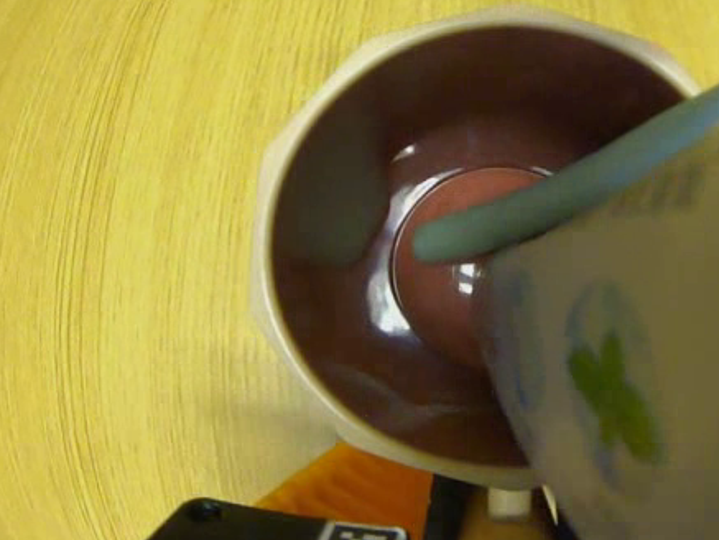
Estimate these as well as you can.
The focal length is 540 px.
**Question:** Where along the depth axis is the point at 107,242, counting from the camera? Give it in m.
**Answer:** The point at 107,242 sits about 0.237 m away.

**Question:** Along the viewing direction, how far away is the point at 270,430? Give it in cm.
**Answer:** About 22.0 cm from the camera.

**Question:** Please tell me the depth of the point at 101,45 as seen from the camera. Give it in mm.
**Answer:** Close to 249 mm.

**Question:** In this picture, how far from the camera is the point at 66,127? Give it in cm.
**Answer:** It's about 24.7 cm away.

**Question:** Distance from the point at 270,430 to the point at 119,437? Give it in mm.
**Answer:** Just about 85 mm.

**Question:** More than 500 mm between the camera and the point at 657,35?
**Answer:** Nope.

